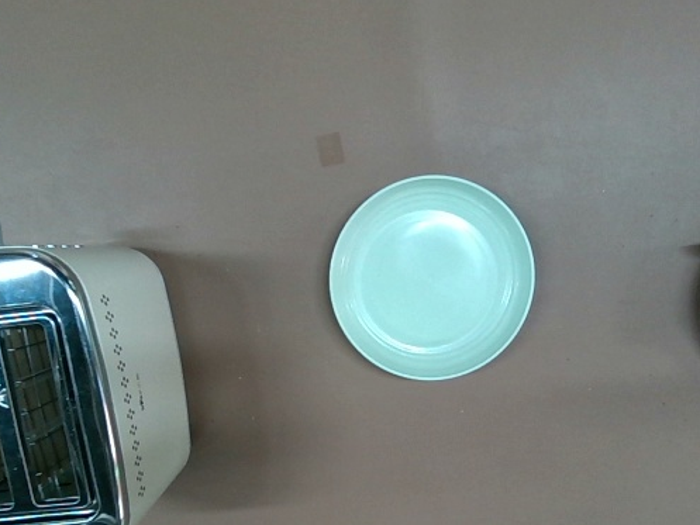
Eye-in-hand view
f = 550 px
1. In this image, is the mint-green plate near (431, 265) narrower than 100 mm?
no
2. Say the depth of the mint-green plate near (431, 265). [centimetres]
approx. 54.3 cm
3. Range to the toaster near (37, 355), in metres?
approx. 0.410 m
